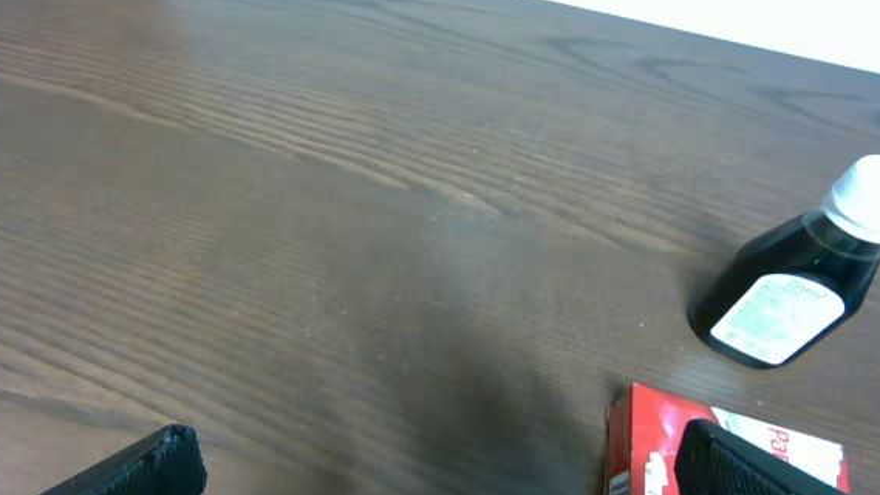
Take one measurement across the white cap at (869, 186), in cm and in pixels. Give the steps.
Physical size: about 3.3 cm
Edges: (869, 155), (869, 240)
Size in pixels = 240 - 155 = 85 px
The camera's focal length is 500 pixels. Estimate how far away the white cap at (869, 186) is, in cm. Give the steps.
Distance = focal length * physical size / size in pixels = 500 * 3.3 / 85 = 19.4 cm
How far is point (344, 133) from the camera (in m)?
0.351
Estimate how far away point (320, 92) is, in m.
0.383
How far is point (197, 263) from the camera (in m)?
0.268
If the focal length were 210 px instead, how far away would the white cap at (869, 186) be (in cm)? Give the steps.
Distance = focal length * physical size / size in pixels = 210 * 3.3 / 85 = 8.2 cm
